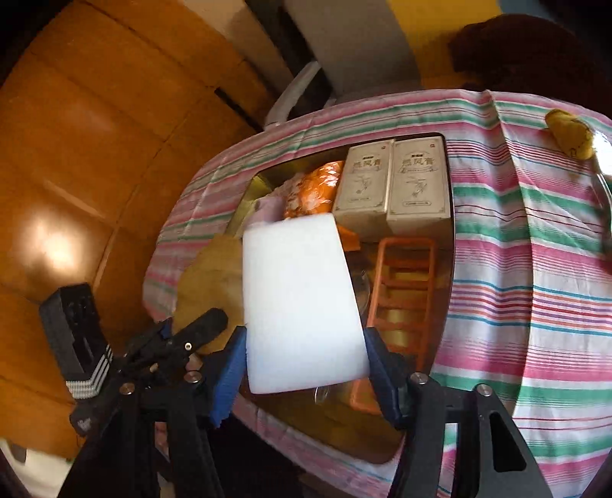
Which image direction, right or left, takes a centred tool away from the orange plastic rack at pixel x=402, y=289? left
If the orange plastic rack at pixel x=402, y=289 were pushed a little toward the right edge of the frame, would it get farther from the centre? yes
